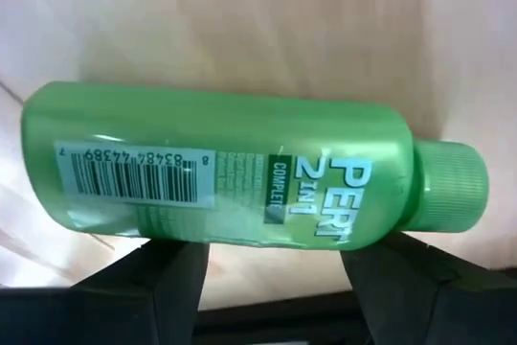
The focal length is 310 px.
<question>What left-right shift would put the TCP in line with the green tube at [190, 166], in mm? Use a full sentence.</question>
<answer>Compared with the fingertips, the green tube at [190, 166] sits off to the side by 22 millimetres to the left.</answer>
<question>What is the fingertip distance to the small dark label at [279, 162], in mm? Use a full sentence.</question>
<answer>The small dark label at [279, 162] is located 54 millimetres from the end effector's fingertips.</answer>
